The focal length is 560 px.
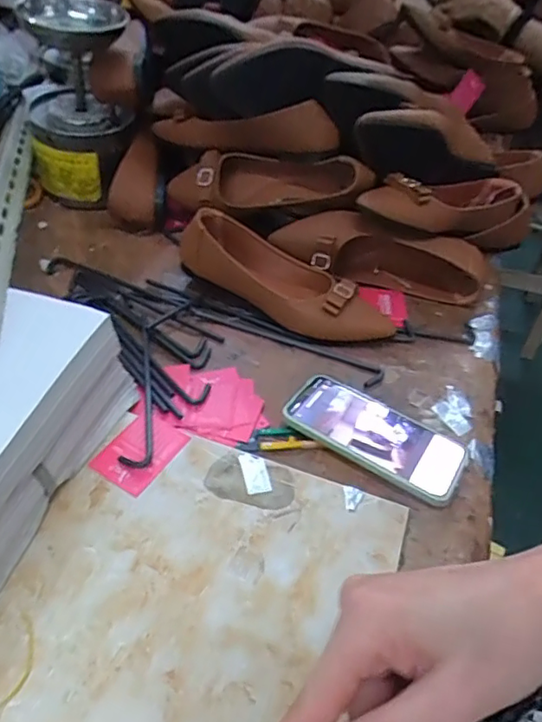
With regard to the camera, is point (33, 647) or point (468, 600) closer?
point (468, 600)

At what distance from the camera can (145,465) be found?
481 millimetres

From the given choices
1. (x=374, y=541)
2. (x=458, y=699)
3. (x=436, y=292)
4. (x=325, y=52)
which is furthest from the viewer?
(x=436, y=292)

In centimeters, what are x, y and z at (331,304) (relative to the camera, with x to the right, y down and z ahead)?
(6.4, -6.1, 60.4)

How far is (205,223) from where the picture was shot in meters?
0.643

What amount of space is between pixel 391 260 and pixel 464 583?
0.506 meters

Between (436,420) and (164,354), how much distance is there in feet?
0.931

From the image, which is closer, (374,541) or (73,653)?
(73,653)

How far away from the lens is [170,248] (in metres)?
0.721

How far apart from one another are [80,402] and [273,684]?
0.256 m

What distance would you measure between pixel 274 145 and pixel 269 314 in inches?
8.72

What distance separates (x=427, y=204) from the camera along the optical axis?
664mm

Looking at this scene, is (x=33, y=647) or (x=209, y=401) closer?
(x=33, y=647)

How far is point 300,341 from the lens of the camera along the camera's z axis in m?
0.615

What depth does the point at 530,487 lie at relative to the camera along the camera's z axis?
167.0cm

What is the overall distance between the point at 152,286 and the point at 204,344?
12.5 centimetres

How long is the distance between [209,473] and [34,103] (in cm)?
54.5

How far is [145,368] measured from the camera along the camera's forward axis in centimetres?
56.8

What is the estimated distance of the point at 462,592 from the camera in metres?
0.235

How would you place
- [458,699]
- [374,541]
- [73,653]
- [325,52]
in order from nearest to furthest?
[458,699], [73,653], [374,541], [325,52]

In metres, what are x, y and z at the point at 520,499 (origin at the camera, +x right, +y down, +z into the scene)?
(0.739, 0.411, 1.670)

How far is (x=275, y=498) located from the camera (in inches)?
18.56

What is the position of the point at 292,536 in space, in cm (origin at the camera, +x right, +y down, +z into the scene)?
(1.7, 14.0, 45.2)
